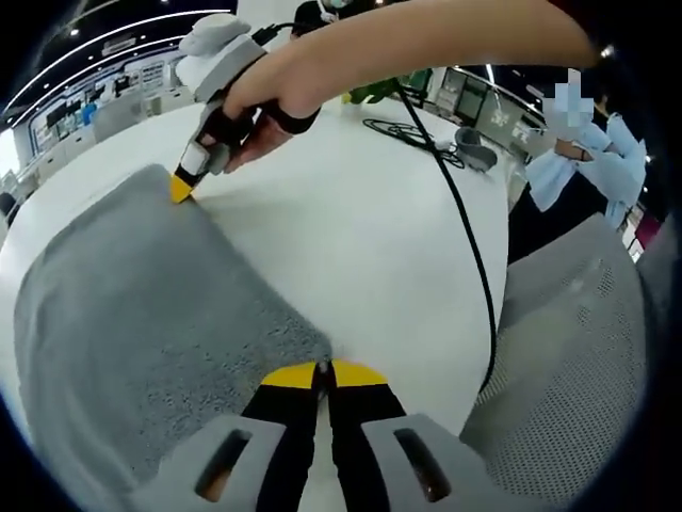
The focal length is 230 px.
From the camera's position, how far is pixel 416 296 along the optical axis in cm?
19.0

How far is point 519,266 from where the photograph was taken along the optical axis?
0.232 meters

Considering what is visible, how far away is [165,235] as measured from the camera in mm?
165

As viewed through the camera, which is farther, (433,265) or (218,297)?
(433,265)

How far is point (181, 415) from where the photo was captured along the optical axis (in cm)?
8.2

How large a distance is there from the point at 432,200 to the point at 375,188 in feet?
0.306

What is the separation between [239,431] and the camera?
0.167 ft

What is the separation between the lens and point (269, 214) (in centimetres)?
23.0

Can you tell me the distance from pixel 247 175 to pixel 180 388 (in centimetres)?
27.0

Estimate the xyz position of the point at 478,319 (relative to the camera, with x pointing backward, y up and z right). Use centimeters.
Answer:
(-18.2, -5.8, 14.4)

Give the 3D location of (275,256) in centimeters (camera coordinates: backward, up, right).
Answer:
(-19.4, 0.3, -4.9)

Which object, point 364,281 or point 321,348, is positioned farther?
point 364,281

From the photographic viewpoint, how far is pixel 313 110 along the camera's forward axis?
0.148 meters

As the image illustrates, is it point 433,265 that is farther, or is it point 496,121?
point 496,121

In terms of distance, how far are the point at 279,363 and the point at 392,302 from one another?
0.106 meters

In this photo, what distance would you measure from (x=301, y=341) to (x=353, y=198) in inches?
7.78

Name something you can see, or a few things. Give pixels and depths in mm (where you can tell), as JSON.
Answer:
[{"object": "white tabletop", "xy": [362, 224], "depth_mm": 243}, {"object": "towel", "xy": [128, 320]}]

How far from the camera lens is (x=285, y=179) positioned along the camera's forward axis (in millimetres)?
284
